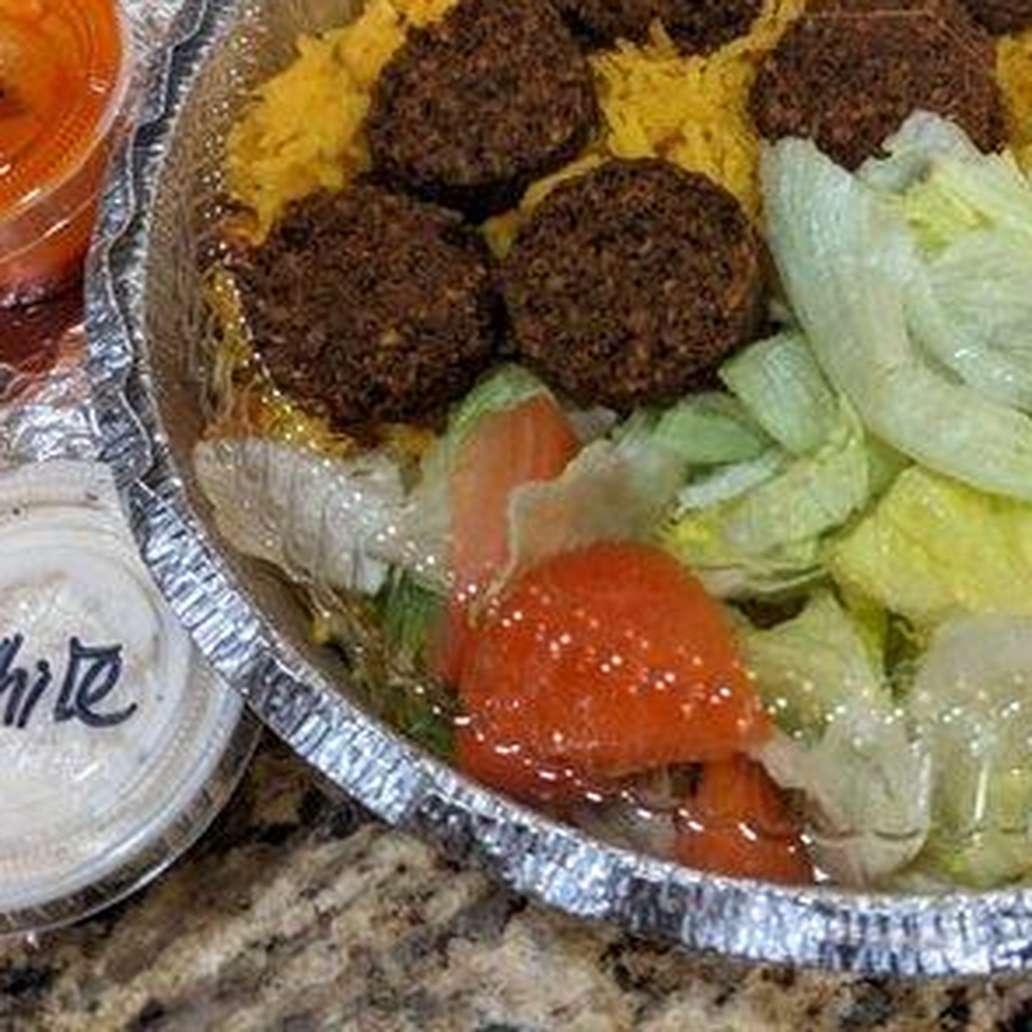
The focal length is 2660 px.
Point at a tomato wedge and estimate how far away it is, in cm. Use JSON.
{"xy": [603, 676], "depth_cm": 36.5}
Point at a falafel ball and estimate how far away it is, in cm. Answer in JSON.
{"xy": [634, 281], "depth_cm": 39.6}
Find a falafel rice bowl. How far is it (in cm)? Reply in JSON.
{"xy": [865, 348], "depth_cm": 38.9}
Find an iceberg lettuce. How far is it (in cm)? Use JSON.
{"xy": [872, 330], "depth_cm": 39.0}
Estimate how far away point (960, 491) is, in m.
0.379
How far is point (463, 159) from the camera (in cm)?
42.3
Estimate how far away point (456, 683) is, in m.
0.384
